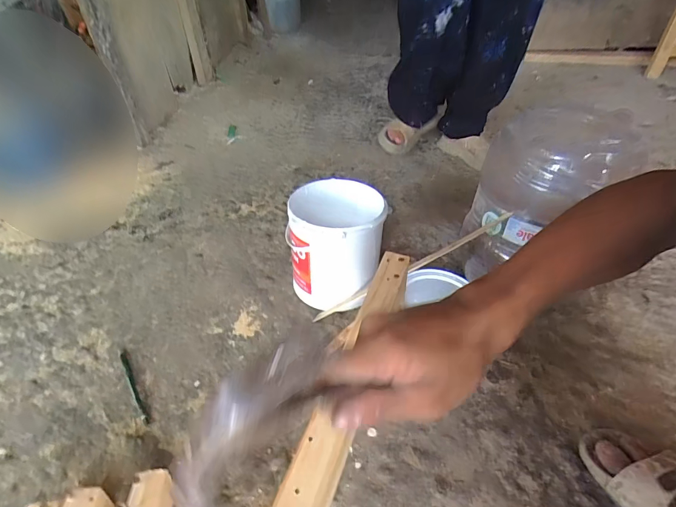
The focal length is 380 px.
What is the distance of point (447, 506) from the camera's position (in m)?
0.481

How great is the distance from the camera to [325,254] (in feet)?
2.113

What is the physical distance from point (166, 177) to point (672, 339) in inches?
49.95

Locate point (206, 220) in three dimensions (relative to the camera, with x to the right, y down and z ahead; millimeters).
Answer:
(-332, -84, 945)

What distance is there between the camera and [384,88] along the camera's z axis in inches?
71.53

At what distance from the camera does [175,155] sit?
1200 millimetres

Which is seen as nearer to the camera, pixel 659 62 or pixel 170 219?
pixel 170 219

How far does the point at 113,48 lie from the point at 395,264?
1.040 metres

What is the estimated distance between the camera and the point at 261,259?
0.840 meters

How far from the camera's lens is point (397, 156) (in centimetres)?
124.8

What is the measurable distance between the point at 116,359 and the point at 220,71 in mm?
1635

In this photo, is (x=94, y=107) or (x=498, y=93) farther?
(x=498, y=93)

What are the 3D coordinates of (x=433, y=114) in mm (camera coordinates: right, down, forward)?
(353, -515, 1391)

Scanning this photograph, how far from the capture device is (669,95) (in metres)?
2.118

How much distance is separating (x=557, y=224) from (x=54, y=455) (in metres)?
0.679

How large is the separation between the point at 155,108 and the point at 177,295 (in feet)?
3.008

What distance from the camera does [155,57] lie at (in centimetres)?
128.9

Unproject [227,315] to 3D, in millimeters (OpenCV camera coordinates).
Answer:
(-211, 117, 718)

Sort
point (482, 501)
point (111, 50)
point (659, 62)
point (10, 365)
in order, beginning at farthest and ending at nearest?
point (659, 62), point (111, 50), point (10, 365), point (482, 501)

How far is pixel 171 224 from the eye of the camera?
0.937 meters

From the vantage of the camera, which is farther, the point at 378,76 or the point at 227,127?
the point at 378,76

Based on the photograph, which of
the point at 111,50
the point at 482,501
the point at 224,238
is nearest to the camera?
the point at 482,501

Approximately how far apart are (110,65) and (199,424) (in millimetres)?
1015
